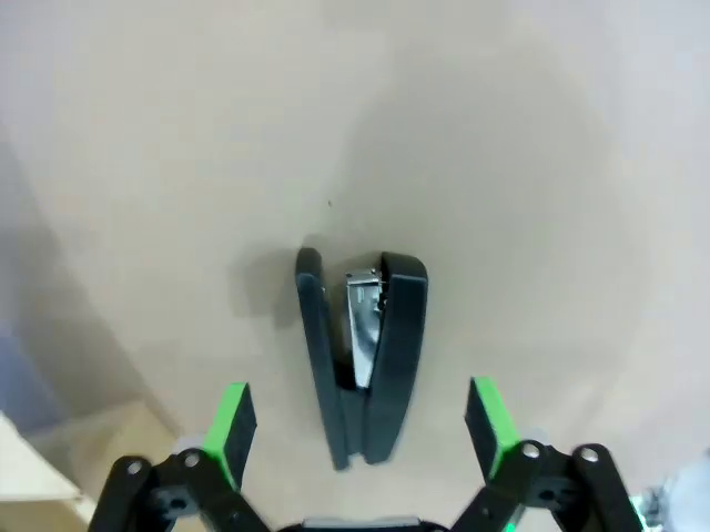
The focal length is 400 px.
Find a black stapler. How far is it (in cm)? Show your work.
Location: (363, 377)
Edge pixels: (309, 357), (417, 364)
Size in the image = sqrt((417 - 309)**2 + (364 - 357)**2) = 108 px
Physical size ~ 4.9 cm
Depth = focal length * physical size / size in the image = 400 * 4.9 / 108 = 18.1 cm
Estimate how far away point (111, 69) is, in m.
0.148
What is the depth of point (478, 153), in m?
0.170
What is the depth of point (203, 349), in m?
0.207
